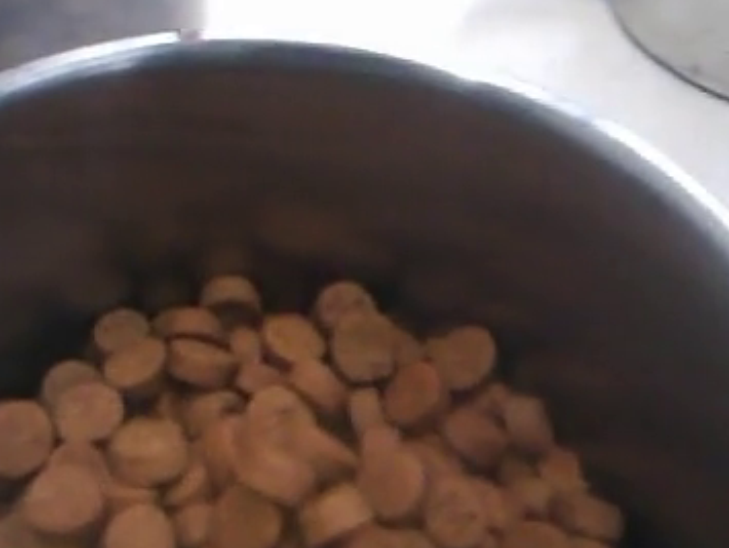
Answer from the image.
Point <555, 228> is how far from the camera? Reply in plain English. I'd say 9 cm.
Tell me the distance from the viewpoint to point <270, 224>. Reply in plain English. 10 cm or so.
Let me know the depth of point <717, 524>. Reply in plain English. Somewhere near 8 cm.
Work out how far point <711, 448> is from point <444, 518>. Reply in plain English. I'd say 2 cm.
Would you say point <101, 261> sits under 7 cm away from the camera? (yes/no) no
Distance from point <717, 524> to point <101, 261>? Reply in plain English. About 6 cm.
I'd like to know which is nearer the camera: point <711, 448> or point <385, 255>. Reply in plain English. Point <711, 448> is nearer.
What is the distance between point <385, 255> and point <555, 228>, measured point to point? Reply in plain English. 2 cm
